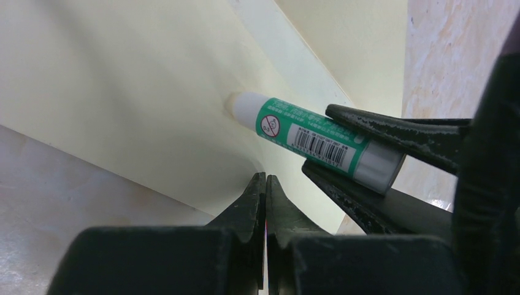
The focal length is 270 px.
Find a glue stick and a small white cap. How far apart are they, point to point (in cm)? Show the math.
Glue stick: pixel (298, 129), depth: about 10.4 cm
Small white cap: pixel (244, 104), depth: about 12.2 cm
Offset across the image: about 2.6 cm
Depth offset = 12.2 - 10.4 = 1.8 cm
Total distance = sqrt(offset across the image^2 + depth offset^2) = sqrt(2.6^2 + 1.8^2) = 3.2 cm
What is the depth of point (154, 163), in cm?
11.7
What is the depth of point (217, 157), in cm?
13.5
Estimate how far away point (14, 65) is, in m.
0.09
